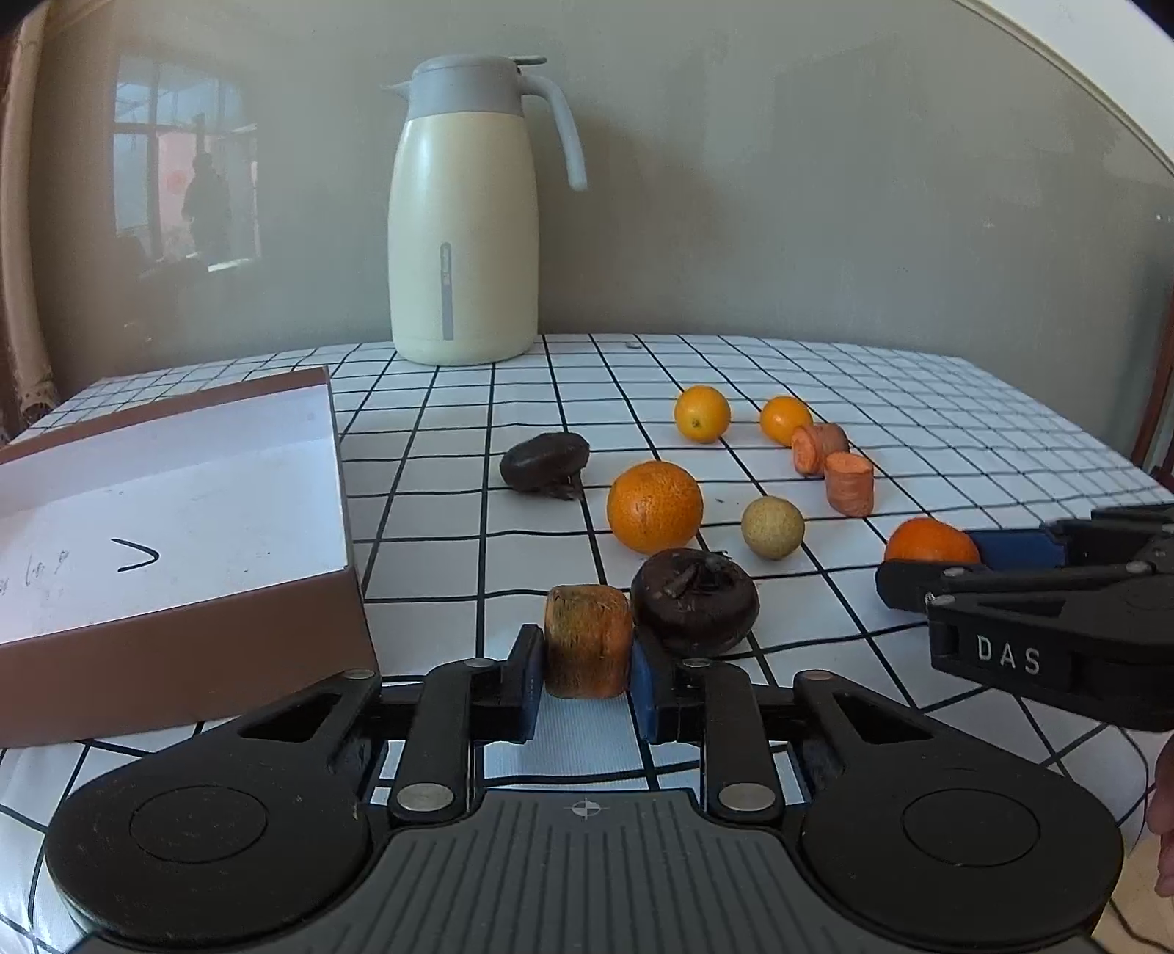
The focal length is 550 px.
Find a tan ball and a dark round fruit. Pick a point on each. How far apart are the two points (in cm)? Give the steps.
Tan ball: at (773, 527), depth ≈ 21.5 cm
Dark round fruit: at (694, 602), depth ≈ 16.9 cm
Gap across the image ≈ 4.7 cm
Depth gap = 21.5 - 16.9 = 4.6 cm
Straight-line distance = sqrt(gap across the image^2 + depth gap^2) = sqrt(4.7^2 + 4.6^2) = 6.6 cm
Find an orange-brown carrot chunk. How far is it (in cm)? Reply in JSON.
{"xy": [588, 641], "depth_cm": 13.5}
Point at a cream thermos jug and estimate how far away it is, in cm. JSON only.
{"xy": [464, 221], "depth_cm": 37.8}
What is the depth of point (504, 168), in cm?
37.2
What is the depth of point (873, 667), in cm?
17.1
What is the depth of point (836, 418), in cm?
37.7
